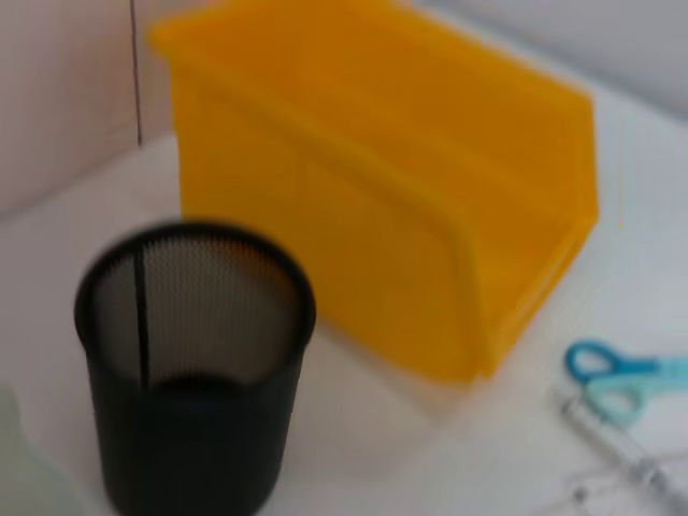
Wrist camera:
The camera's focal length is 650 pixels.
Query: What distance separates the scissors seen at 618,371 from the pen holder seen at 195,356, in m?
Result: 0.238 m.
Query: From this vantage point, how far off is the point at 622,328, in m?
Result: 0.410 m.
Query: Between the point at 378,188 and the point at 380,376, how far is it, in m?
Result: 0.117 m.
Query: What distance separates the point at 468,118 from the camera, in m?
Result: 0.386 m.
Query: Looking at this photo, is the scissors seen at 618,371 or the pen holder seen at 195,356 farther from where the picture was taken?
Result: The scissors.
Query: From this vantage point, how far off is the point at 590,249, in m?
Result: 0.461 m.
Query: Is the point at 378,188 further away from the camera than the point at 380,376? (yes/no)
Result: No.
